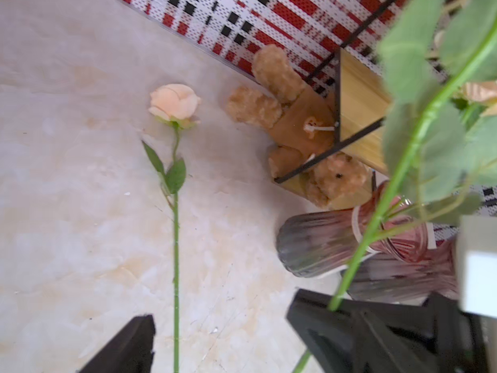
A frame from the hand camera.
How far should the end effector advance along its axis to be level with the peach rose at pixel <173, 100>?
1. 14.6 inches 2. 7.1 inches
1. 14.6 inches
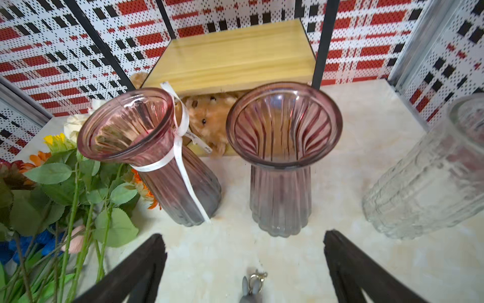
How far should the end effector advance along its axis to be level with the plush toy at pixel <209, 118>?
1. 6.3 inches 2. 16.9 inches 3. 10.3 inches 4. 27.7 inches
3. 10.3 inches
